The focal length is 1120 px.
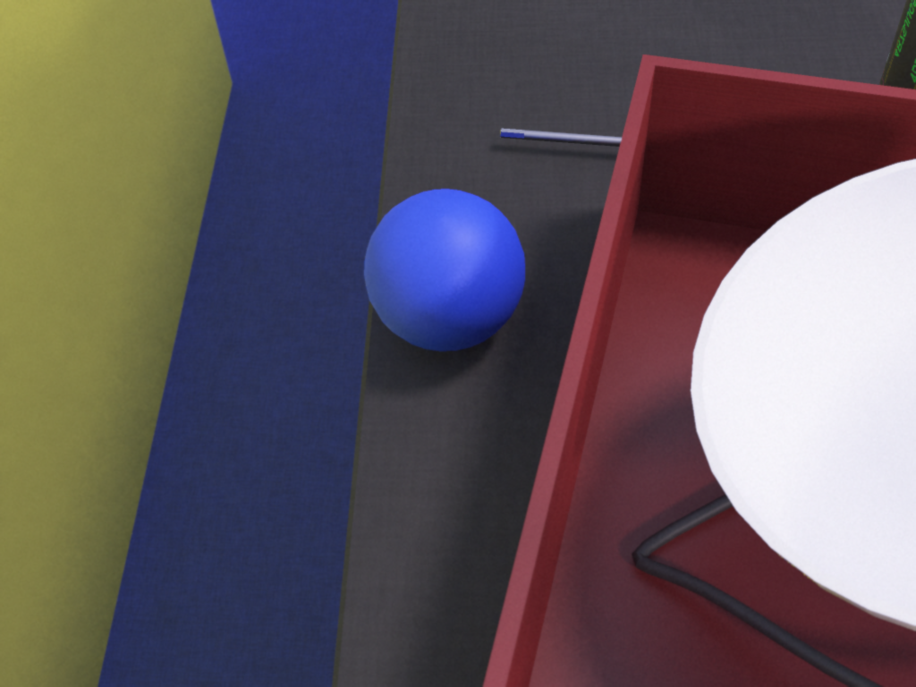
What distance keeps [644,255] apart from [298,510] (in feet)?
2.695

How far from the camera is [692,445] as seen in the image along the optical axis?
14.90 inches

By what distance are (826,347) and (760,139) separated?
0.098 meters

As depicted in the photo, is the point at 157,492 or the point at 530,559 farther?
the point at 157,492

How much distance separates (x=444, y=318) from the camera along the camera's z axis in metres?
0.374

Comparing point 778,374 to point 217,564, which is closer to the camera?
point 778,374

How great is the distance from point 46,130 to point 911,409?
834mm

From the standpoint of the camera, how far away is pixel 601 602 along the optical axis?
34.7 cm

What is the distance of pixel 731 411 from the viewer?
315mm

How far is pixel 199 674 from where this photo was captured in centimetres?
108.4

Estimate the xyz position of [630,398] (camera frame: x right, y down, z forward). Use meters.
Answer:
(0.060, 0.019, 0.391)

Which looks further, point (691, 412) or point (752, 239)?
point (752, 239)

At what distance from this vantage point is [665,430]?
1.255ft

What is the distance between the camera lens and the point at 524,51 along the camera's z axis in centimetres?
51.0

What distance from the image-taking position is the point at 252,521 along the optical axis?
3.877 ft

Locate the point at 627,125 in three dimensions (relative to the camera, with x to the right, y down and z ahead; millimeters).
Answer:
(56, -72, 369)

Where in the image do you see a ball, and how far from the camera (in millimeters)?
(445, 270), 368 millimeters

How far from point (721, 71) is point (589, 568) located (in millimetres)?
173
